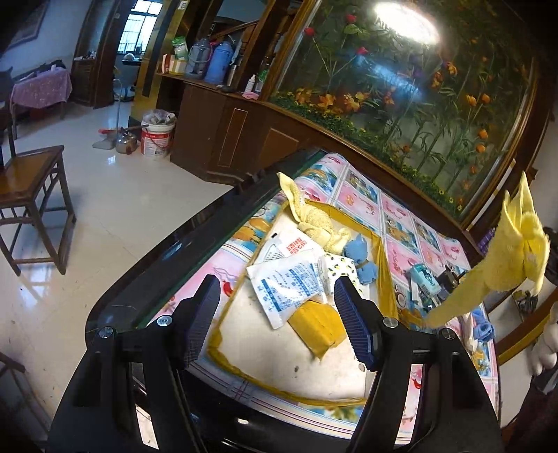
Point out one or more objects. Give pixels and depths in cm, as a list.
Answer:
- small blue cloth (359, 254): 30.6 cm

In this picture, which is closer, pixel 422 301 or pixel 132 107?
pixel 422 301

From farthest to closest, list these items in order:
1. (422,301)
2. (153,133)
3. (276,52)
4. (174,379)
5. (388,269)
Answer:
1. (153,133)
2. (276,52)
3. (422,301)
4. (388,269)
5. (174,379)

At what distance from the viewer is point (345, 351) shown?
8.25 inches

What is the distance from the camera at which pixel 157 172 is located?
4.847 feet

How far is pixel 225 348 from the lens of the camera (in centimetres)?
16.9

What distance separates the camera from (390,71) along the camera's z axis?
957 mm

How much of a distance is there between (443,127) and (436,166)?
0.30 metres

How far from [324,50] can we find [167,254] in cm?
153.0

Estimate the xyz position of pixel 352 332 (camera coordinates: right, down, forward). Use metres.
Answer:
(0.033, 0.046, 0.082)

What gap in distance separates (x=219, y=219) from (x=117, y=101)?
146.31 inches

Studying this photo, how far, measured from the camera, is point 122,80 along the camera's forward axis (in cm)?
223.8

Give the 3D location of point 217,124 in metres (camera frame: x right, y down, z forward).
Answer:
(-0.408, -0.724, 1.338)

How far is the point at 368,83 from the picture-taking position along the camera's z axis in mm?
1062

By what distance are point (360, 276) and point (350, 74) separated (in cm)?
136.5

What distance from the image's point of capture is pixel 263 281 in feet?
0.66

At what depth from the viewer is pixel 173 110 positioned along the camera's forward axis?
1.56 meters

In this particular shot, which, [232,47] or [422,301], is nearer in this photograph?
[422,301]
